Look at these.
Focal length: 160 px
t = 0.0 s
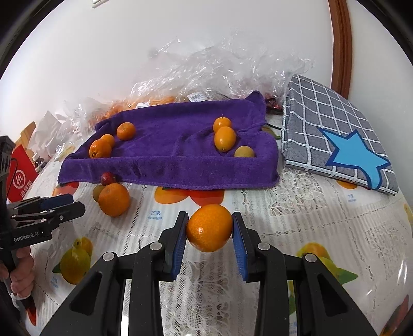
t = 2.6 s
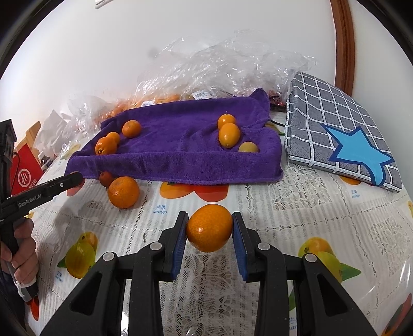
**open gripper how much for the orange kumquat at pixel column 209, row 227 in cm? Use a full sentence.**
The physical width of the orange kumquat at pixel column 209, row 227 comes out to 3.0 cm.

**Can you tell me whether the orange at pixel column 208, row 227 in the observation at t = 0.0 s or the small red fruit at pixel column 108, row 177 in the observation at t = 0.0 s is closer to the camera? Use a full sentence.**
In the comparison between the orange at pixel column 208, row 227 in the observation at t = 0.0 s and the small red fruit at pixel column 108, row 177 in the observation at t = 0.0 s, the closer to the camera is the orange.

